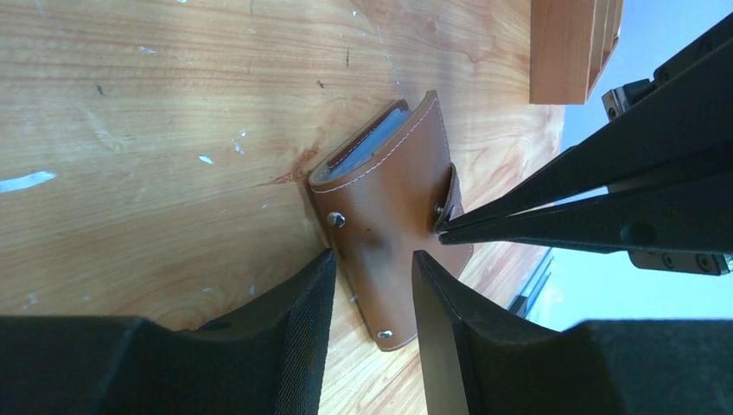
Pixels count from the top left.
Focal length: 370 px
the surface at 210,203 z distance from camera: 11 centimetres
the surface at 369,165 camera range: 13 centimetres
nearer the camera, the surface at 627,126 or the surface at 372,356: the surface at 627,126
